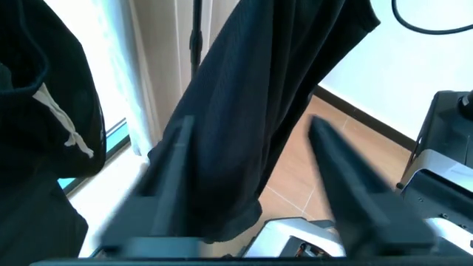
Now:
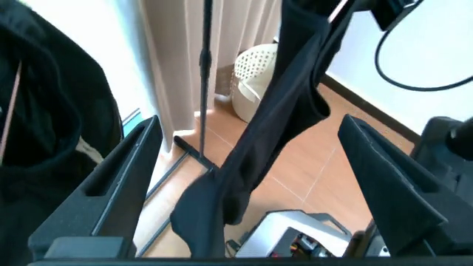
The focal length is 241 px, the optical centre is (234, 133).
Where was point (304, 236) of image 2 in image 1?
[307, 247]
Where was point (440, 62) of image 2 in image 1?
[425, 63]
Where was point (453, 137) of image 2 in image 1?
[465, 104]
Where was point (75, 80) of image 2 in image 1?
[47, 45]
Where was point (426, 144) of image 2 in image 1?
[439, 116]
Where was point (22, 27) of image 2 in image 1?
out of view
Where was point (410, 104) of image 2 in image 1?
[400, 108]
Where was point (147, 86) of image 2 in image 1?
[133, 79]
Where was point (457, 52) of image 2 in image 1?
[440, 51]
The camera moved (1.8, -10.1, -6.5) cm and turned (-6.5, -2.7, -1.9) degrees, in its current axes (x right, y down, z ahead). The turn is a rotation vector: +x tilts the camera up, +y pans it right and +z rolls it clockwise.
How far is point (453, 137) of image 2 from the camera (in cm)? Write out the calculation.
Match in image 1: (465, 104)
Lens distortion: small
With the camera's turn undone = (465, 104) rotated by (6.5, 2.7, 1.9) degrees = (494, 82)
Disparity in y = 82 - 137 = -55 px
Pixels from centre = 82 - 133 = -51 px
Depth = (focal length * move down - pixels from centre * move ahead) / disparity = (241 * (-10.1) - (-51) * (-6.5)) / (-55) = (-2434.1 - 331.5) / (-55) = -2765.6 / (-55) = 50.3 cm
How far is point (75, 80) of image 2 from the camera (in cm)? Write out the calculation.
Match in image 1: (47, 45)
Lens distortion: small
With the camera's turn undone = (47, 45) rotated by (6.5, 2.7, 1.9) degrees = (59, 10)
Disparity in y = 10 - 80 = -70 px
Pixels from centre = 10 - 133 = -123 px
Depth = (focal length * move down - pixels from centre * move ahead) / disparity = (241 * (-10.1) - (-123) * (-6.5)) / (-70) = (-2434.1 - 799.5) / (-70) = -3233.6 / (-70) = 46.2 cm
